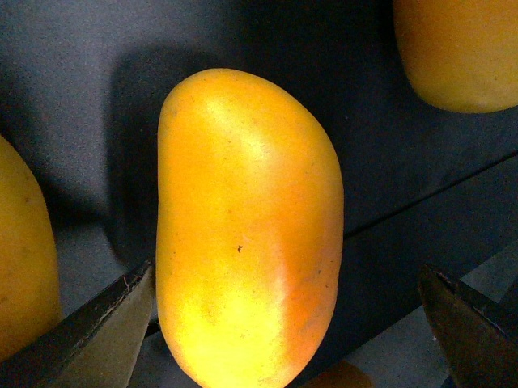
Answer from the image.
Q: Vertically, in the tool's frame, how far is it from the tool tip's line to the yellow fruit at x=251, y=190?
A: up: 3.2cm
